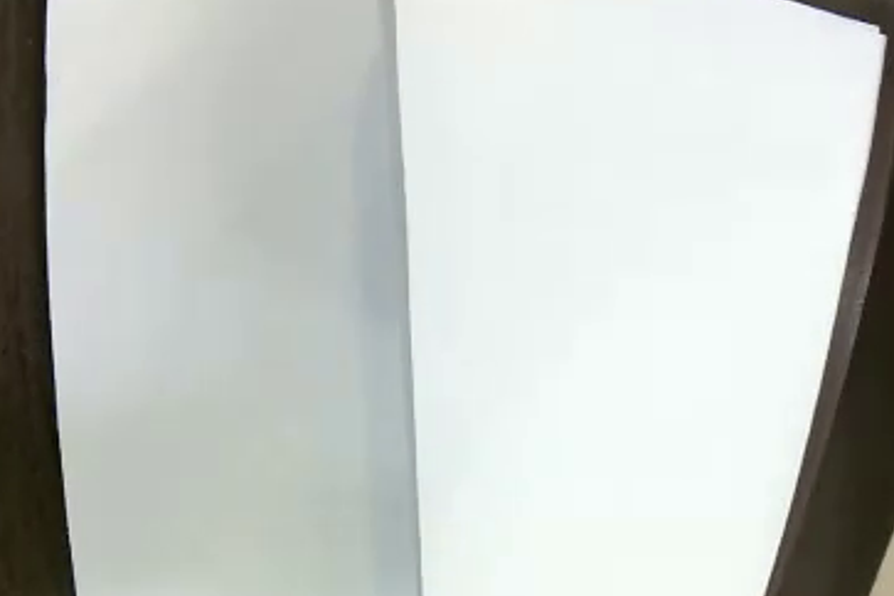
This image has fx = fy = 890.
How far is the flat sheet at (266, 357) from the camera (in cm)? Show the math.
True span ≈ 7.3 cm
Endpoints: (55, 368), (407, 351)
Span in the image = sqrt((407 - 55)^2 + (368 - 351)^2) = 352 px
Distance = focal length * true span / span in the image = 890 * 7.3 / 352 = 18.5 cm
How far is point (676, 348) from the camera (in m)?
0.22
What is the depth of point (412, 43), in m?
0.17
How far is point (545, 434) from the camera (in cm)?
21.5
